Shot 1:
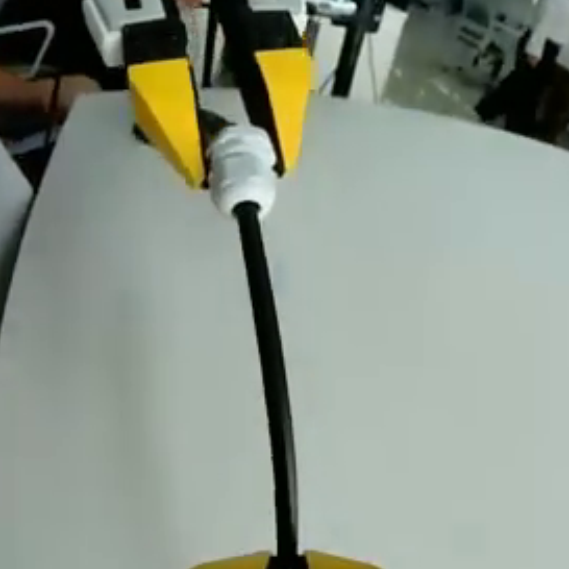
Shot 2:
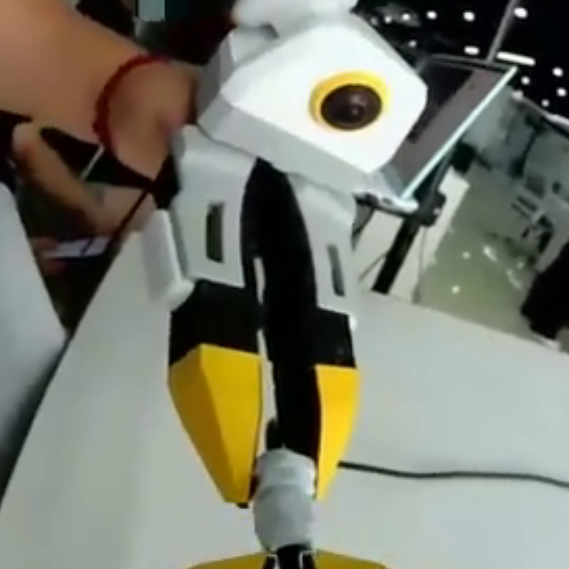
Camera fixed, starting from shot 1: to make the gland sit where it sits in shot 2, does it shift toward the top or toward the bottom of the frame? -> toward the bottom
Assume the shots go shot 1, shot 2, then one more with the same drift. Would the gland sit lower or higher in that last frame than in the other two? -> lower
